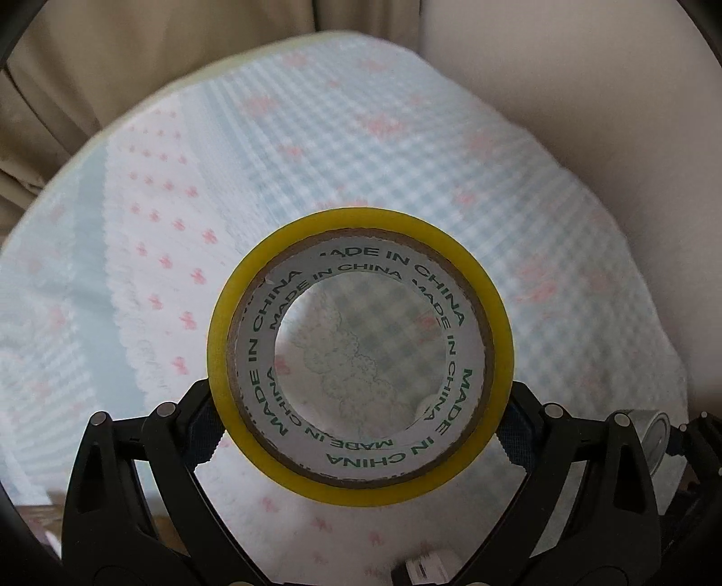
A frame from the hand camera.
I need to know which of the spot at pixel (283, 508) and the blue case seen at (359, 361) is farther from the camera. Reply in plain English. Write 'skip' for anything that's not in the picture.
skip
Where in the image can you see the yellow tape roll? Write 'skip' for anything that's not in the picture.
(361, 478)
